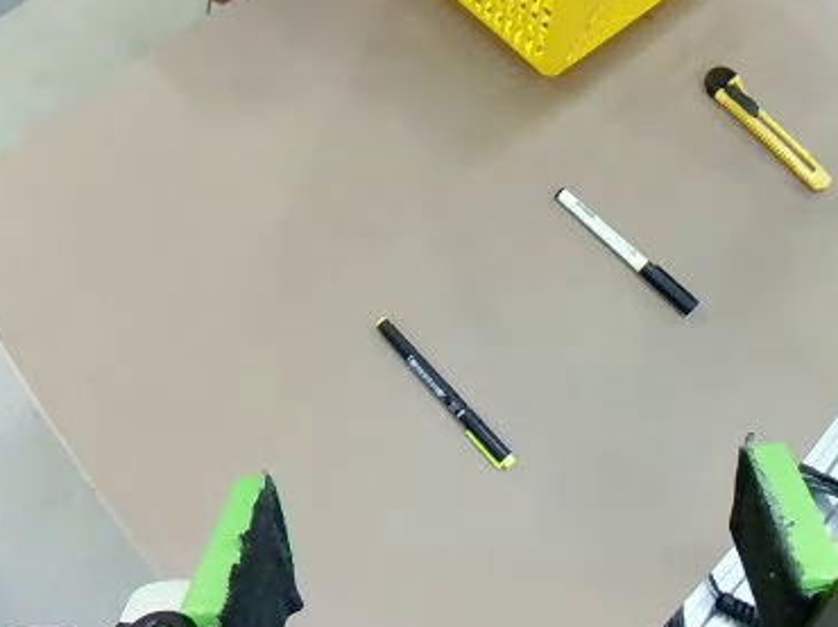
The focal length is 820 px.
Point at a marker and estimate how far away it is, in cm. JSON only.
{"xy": [655, 277], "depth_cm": 60.3}
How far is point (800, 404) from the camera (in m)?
0.58
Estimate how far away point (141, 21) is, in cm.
176.0
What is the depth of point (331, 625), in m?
0.47
